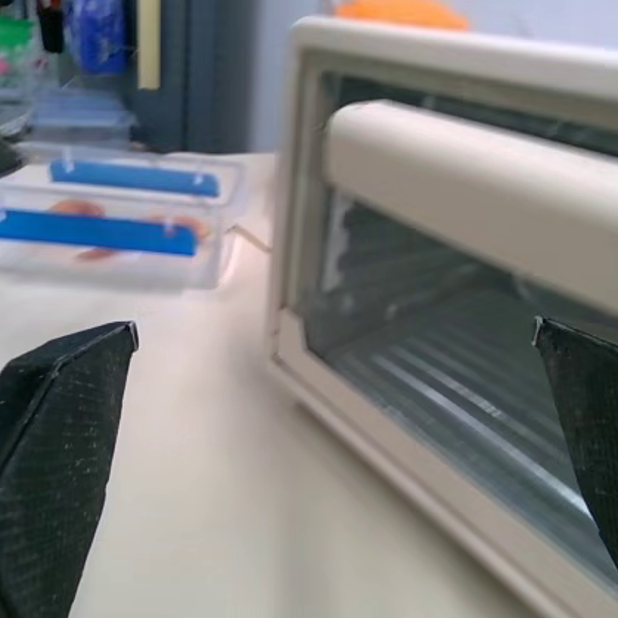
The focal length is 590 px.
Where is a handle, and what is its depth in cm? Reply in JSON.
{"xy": [544, 226], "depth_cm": 13.8}
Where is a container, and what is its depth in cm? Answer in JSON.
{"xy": [115, 217], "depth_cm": 39.3}
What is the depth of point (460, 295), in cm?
36.1
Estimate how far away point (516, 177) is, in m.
0.142
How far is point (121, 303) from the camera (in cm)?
40.0
